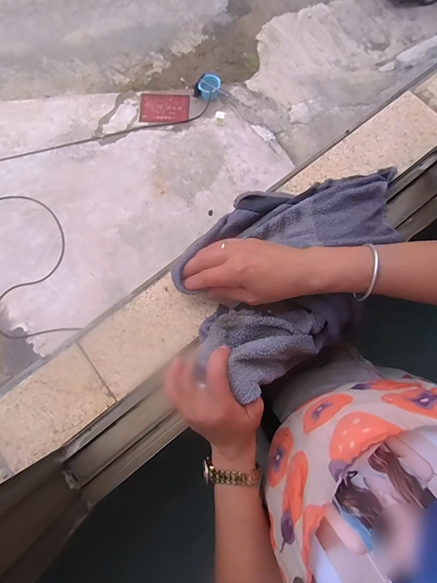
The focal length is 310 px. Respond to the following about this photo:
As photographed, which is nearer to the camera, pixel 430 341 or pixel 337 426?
pixel 337 426

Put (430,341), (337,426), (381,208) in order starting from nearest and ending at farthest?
1. (337,426)
2. (381,208)
3. (430,341)

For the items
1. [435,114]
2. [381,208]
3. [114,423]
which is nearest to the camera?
[114,423]

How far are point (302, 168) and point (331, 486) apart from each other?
15.44 inches

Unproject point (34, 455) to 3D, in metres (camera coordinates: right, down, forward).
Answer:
(-0.220, 0.197, 0.371)

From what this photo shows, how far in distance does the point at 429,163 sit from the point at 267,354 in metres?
0.37

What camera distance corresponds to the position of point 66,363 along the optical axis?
39.6 cm

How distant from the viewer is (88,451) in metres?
0.37

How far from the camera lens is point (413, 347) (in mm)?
1518

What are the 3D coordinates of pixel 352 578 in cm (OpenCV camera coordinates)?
(8.4, 17.9, 19.3)

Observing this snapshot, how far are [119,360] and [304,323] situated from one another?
23.7 centimetres

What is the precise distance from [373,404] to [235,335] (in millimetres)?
154

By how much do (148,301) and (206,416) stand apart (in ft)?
0.56

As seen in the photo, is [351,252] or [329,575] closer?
[329,575]

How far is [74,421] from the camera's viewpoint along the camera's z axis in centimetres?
38.0

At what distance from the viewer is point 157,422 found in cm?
37.3

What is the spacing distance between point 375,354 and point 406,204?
139.0cm

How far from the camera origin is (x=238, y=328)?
355 millimetres

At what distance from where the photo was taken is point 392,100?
1.551 feet

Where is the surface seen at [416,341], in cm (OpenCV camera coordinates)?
(96.3, 24.1, 150.0)

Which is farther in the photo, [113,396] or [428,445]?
[113,396]

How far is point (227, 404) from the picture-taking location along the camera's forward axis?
0.30 meters

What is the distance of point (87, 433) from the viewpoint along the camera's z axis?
381 millimetres
